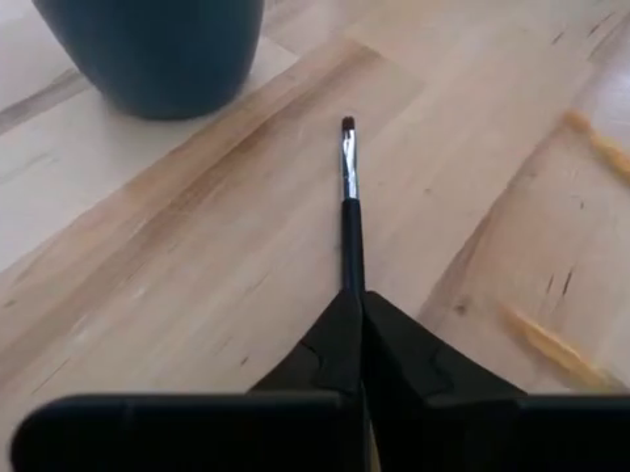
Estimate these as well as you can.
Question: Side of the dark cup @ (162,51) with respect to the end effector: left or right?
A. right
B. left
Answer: B. left

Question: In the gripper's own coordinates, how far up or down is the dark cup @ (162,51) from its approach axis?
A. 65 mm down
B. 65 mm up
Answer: B. 65 mm up

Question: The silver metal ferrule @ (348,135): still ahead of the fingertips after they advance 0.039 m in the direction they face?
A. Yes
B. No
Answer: A. Yes

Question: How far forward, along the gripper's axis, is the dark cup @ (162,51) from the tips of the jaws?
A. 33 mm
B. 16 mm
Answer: A. 33 mm

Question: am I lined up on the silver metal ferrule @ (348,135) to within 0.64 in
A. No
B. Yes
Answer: A. No

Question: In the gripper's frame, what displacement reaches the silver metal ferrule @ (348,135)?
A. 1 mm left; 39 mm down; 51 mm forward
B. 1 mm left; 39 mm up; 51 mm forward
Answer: B. 1 mm left; 39 mm up; 51 mm forward

